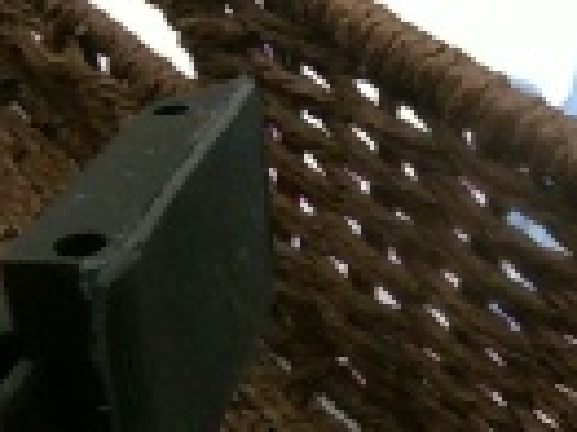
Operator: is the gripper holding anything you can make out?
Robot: no, i can't see anything held in it, though it's right up close to the brown woven wicker.
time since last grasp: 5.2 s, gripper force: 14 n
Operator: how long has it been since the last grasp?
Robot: 5.2 s
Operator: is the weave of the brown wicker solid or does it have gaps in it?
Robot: it has lots of small gaps that light shows through.
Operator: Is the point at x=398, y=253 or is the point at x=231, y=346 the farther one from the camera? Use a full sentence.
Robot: Of the two, the point at x=398, y=253 and the point at x=231, y=346, the farther is the point at x=398, y=253.
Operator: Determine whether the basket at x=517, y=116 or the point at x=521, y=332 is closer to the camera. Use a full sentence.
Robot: Looking at the basket at x=517, y=116 and the point at x=521, y=332, the camera sits closer to the basket at x=517, y=116.
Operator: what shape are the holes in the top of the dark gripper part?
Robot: they're round.
